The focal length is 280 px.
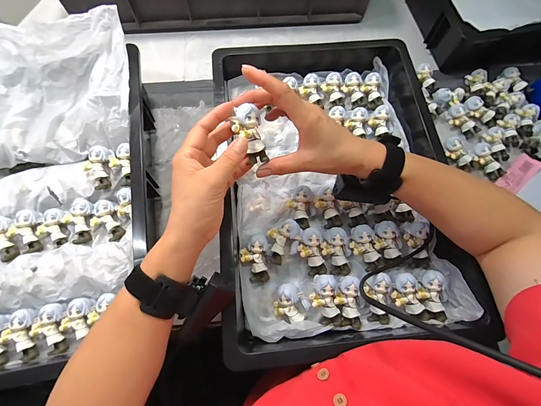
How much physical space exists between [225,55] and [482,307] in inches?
18.00

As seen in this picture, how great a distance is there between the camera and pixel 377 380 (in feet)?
0.792

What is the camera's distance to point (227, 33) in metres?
0.557

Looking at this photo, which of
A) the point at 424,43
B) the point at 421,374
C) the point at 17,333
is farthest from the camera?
the point at 424,43

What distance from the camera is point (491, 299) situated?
0.295 metres

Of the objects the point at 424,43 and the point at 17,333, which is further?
the point at 424,43

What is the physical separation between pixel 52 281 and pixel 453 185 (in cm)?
48.1

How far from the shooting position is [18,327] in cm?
33.8

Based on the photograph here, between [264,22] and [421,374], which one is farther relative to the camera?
[264,22]

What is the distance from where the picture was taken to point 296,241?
1.221ft

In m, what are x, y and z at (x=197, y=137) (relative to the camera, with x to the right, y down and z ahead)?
(-0.070, -0.062, 0.269)

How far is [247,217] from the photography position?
1.300ft

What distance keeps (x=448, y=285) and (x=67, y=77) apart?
0.586 metres

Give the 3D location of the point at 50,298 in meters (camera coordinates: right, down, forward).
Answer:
(-0.275, 0.119, 0.351)

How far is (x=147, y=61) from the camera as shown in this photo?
0.511m

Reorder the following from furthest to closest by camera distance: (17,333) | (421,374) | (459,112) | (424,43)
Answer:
(424,43)
(459,112)
(17,333)
(421,374)

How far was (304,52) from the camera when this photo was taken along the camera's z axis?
45.3 centimetres

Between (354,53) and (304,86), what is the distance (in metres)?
0.102

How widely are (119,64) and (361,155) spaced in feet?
1.091

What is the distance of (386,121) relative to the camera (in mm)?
438

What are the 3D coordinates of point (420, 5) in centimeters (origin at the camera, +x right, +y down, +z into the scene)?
(27.4, -35.9, 51.3)

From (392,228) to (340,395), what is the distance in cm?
20.9

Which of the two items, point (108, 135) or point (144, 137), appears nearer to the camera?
point (108, 135)
